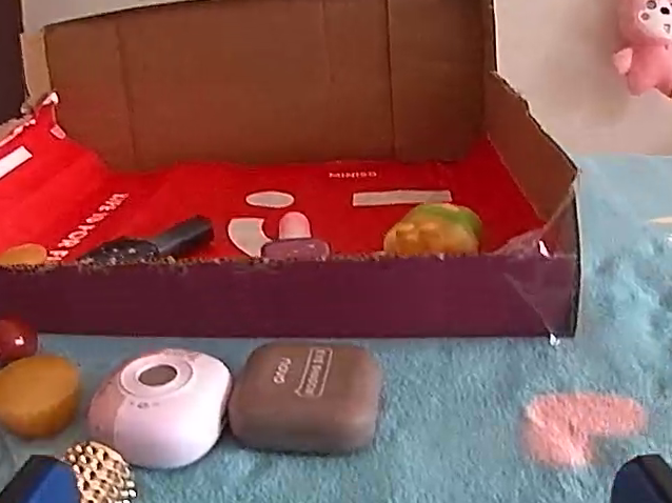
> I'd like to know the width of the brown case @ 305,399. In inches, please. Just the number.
1.9
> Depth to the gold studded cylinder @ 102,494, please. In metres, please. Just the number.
0.162
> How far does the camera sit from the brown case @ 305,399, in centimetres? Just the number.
20.3
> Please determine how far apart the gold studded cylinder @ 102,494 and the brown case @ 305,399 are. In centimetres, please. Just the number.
7.1
